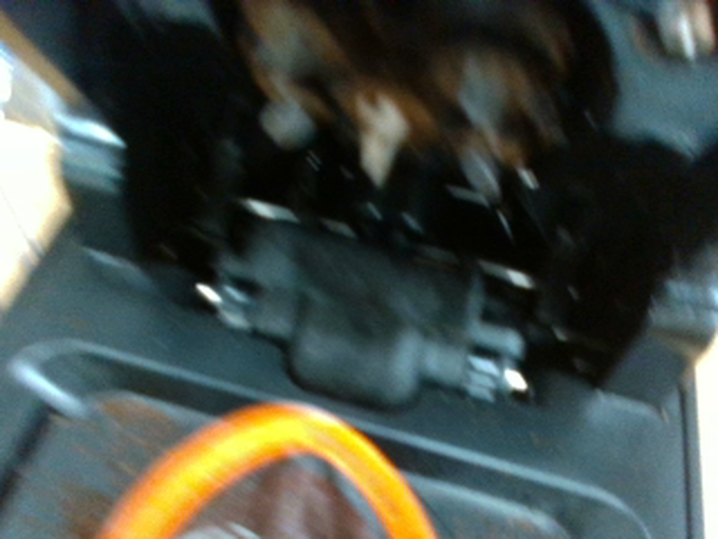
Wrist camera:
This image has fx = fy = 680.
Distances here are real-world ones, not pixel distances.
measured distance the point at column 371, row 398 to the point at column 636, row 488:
4 cm
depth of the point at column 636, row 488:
11 cm
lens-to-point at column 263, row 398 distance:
11 cm
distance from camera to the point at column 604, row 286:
12 cm
